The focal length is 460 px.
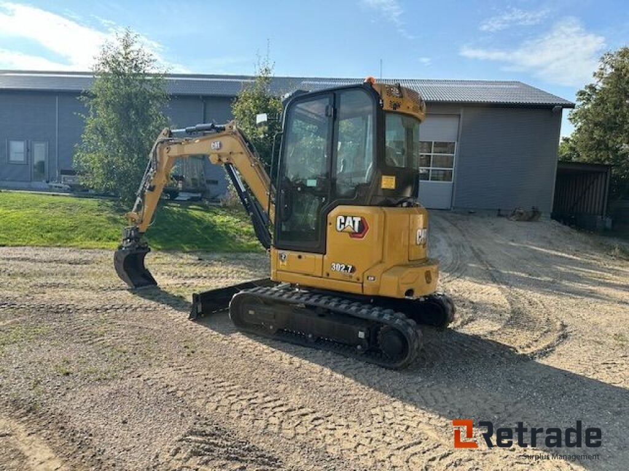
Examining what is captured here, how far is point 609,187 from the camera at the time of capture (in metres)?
24.2

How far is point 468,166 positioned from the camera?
74.3 ft

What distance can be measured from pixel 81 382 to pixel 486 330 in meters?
5.47

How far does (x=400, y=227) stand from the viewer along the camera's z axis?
5465 mm

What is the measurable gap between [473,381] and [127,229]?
22.0ft

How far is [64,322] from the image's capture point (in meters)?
6.40

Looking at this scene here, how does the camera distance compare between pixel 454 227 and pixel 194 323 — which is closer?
pixel 194 323

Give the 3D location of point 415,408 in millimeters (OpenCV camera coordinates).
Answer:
(962, 1646, 4367)

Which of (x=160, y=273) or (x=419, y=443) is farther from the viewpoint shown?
(x=160, y=273)

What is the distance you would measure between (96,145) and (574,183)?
978 inches

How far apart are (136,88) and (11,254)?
9.02 meters

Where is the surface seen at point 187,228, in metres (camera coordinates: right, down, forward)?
(-4.16, -0.23, 15.03)

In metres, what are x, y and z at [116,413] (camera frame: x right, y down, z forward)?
(-1.72, 1.55, 3.99)

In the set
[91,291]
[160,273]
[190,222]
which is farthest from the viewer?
[190,222]

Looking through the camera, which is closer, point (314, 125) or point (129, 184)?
point (314, 125)

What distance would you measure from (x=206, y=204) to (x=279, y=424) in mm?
16506

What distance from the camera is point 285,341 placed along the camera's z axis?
19.5ft

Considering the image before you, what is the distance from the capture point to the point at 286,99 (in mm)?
6172

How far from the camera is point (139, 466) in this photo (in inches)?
129

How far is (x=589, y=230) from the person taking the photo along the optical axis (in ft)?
78.5

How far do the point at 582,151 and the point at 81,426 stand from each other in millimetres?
33541

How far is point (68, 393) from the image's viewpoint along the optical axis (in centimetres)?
432

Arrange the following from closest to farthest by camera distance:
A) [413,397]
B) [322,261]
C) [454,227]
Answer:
[413,397] < [322,261] < [454,227]
